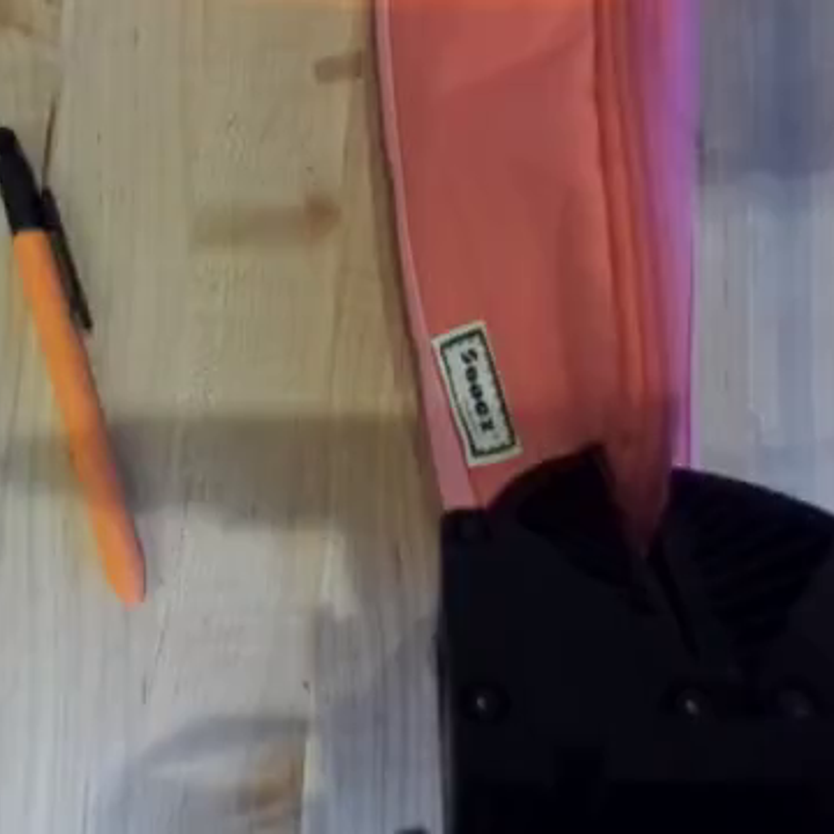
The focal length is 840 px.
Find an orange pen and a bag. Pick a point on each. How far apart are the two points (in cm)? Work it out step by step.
Orange pen: at (72, 418), depth ≈ 24.6 cm
Bag: at (536, 211), depth ≈ 19.3 cm
Offset across the image ≈ 13.6 cm
Depth offset = 24.6 - 19.3 = 5.3 cm
Total distance = √(offset across the image² + depth offset²) = √(13.6² + 5.3²) = 14.6 cm
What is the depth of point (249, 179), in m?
0.266
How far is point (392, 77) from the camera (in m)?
0.217
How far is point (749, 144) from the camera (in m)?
0.289
